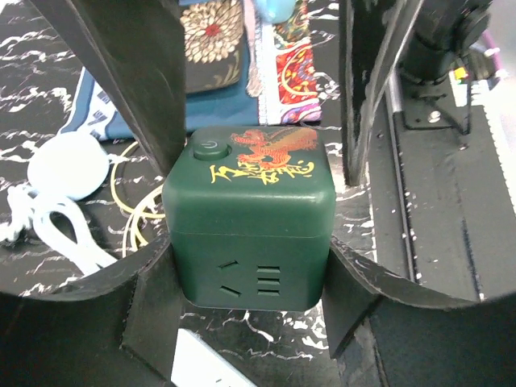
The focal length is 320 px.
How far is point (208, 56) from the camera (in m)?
0.506
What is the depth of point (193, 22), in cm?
54.0
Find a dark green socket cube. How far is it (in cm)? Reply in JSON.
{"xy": [250, 191], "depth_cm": 9.6}
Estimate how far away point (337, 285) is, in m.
0.116
